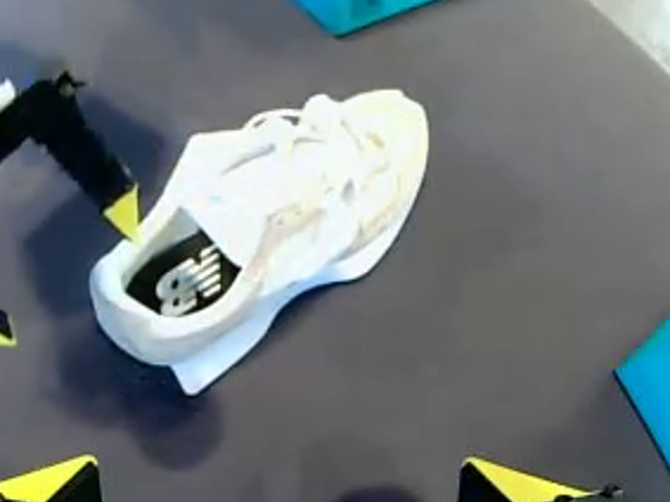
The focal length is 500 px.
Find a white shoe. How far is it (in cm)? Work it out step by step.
Position in the image: (282, 207)
Edges: (203, 136), (311, 288)
Apparent size = sqrt((311 - 203)**2 + (288 - 136)**2) = 186 px
Physical size ~ 12.3 cm
Depth = focal length * physical size / apparent size = 500 * 12.3 / 186 = 33.1 cm
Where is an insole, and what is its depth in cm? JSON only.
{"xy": [188, 273], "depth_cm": 33.9}
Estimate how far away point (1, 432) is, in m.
0.363
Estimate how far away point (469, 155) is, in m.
0.402
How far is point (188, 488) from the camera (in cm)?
33.3
